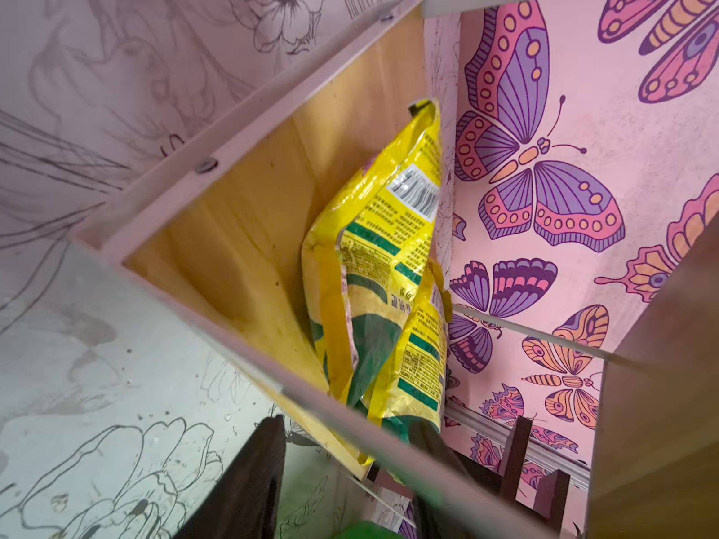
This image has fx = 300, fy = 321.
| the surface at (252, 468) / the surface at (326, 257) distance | 0.078 meters |
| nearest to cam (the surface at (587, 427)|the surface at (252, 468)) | The surface at (252, 468) |
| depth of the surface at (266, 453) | 0.074 meters |
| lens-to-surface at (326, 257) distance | 0.129 meters |
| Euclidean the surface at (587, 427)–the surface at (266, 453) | 0.822 meters |
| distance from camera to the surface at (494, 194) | 0.429 meters |
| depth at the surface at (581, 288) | 0.460 meters |
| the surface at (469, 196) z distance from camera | 0.448 meters |
